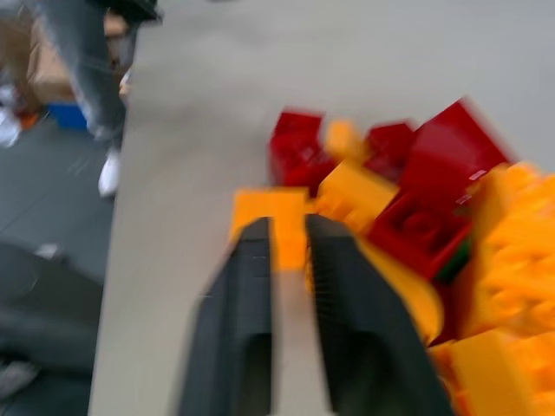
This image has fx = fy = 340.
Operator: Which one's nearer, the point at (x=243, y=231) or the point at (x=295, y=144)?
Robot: The point at (x=243, y=231)
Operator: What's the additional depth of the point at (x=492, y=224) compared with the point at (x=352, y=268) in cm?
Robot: Around 6.5 centimeters
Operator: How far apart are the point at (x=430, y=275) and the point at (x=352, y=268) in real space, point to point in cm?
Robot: Around 8.3 centimeters
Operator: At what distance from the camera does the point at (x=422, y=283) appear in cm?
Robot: Around 13.8 centimeters
